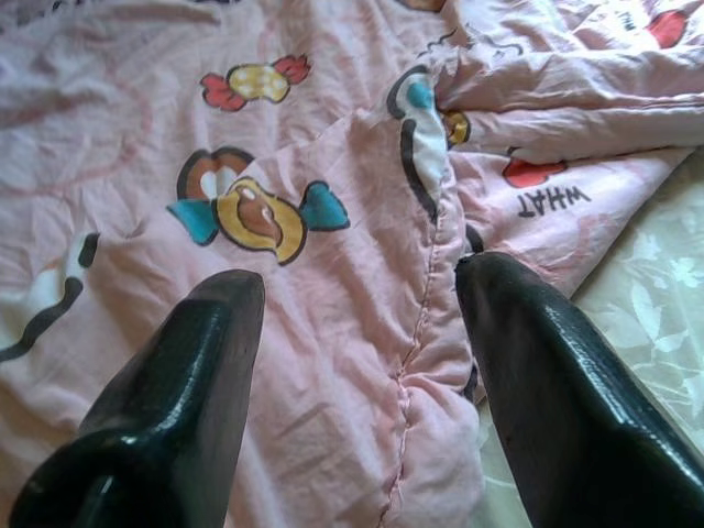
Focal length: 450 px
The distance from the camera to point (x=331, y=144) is 15 in.
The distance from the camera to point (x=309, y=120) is 16 in.
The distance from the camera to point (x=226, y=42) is 19 in.
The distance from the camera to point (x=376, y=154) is 14 in.
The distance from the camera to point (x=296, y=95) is 17 in.
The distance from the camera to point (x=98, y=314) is 9 in.
